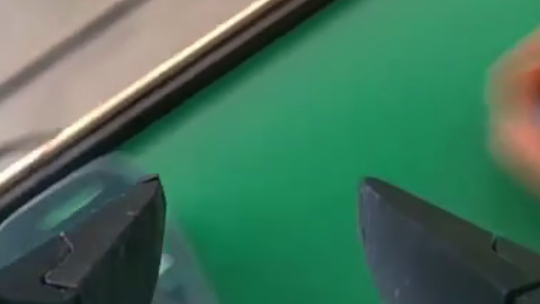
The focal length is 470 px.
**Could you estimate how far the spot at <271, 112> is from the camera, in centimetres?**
30.7 cm

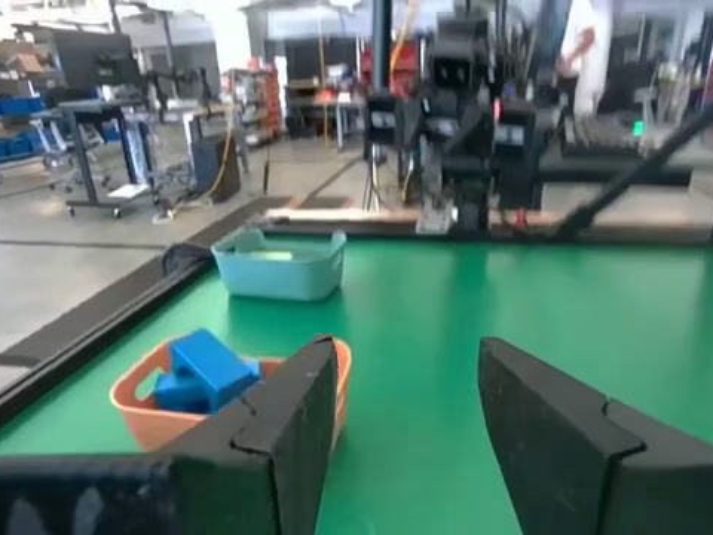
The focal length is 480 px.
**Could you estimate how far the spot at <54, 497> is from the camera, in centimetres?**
3.6 cm

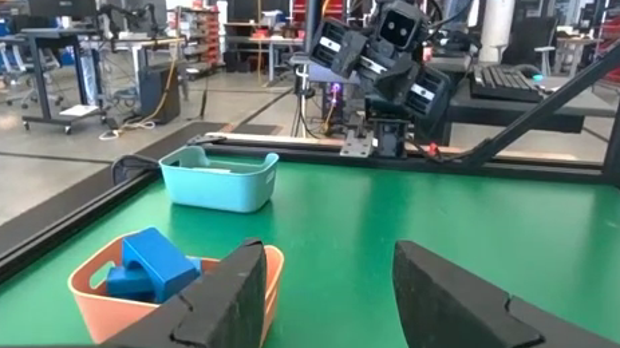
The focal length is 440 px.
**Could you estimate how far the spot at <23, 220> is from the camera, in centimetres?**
222.0 cm

